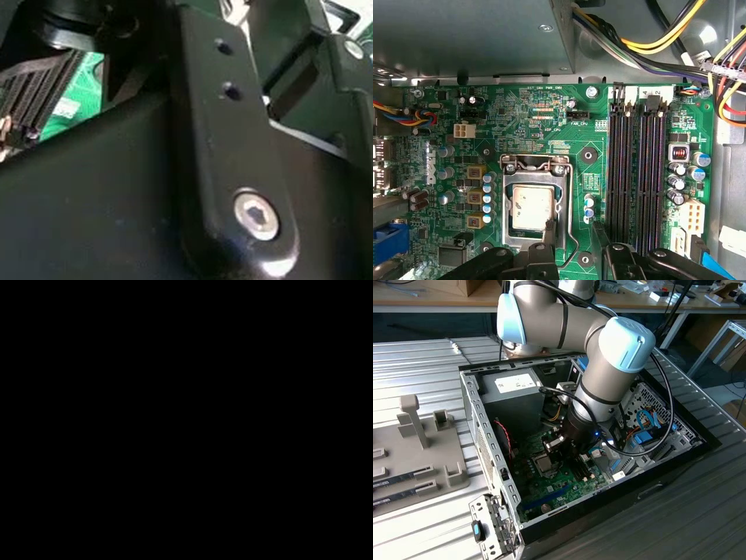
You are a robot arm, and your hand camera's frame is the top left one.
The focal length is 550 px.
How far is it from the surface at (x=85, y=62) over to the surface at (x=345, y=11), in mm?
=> 84
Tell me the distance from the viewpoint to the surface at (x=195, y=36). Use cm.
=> 9.3
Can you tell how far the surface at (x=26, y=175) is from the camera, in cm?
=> 6.7
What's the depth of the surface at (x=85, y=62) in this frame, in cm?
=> 17.6
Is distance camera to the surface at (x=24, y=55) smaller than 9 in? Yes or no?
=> Yes
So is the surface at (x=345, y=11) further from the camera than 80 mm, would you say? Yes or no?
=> Yes
